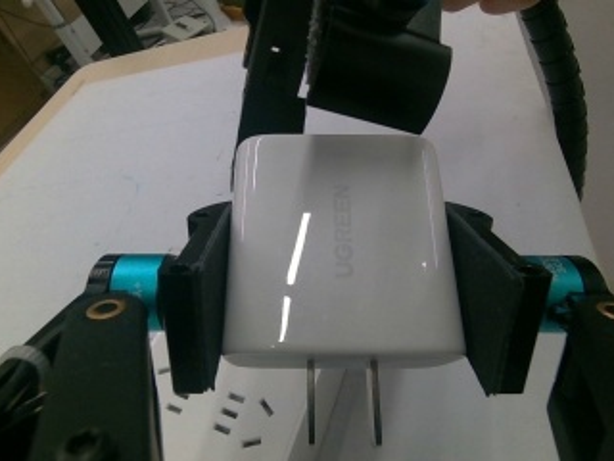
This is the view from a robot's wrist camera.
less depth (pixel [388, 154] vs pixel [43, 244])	Pixel [388, 154]
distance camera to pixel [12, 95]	2171 mm
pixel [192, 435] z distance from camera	165 mm
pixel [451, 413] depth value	173 mm
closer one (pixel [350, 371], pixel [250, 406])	Pixel [250, 406]
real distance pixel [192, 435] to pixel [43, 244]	242 mm
